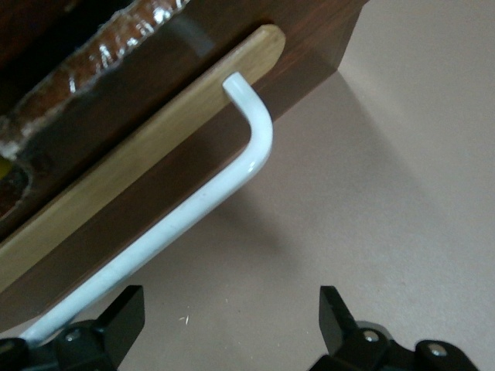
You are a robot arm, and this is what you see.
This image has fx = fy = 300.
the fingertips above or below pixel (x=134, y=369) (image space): above
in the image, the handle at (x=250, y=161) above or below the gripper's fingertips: above
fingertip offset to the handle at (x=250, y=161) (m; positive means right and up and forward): +0.011, +0.077, -0.057
